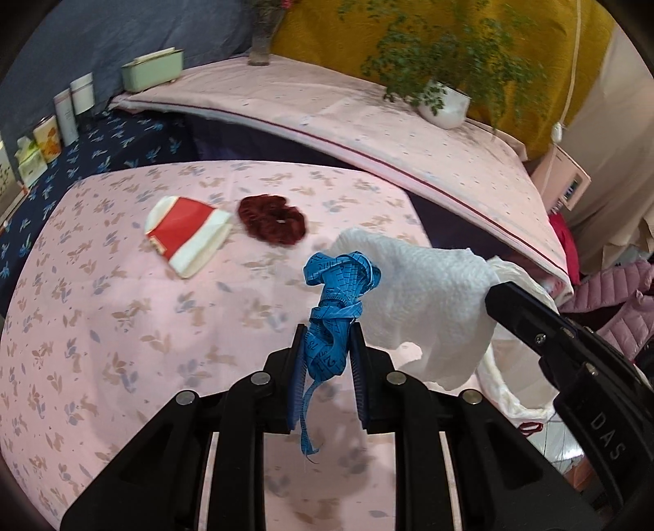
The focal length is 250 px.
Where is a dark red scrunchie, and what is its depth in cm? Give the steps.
Location: (272, 219)
Edges: (238, 206), (307, 232)
Size in pixels = √((307 - 238)² + (232 - 206)²) = 74 px
Actual size ≈ 8.9 cm
Depth = focal length · actual size / size in pixels = 250 · 8.9 / 74 = 30.1 cm
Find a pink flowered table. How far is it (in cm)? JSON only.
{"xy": [123, 327], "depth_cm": 18.8}
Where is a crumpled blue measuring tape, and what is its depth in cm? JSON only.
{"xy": [337, 286], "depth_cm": 12.5}
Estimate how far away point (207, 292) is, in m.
0.24
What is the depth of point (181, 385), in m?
0.18
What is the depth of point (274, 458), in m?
0.16
